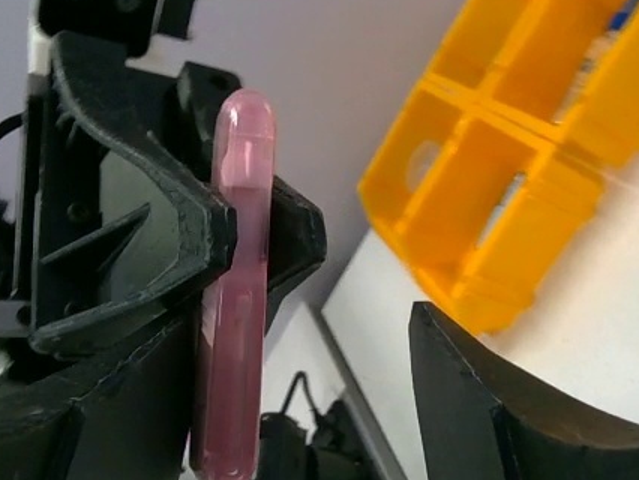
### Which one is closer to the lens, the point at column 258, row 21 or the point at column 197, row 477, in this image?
point at column 197, row 477

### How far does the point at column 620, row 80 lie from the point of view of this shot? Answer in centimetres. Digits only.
41.9

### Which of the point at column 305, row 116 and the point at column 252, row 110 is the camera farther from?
point at column 305, row 116

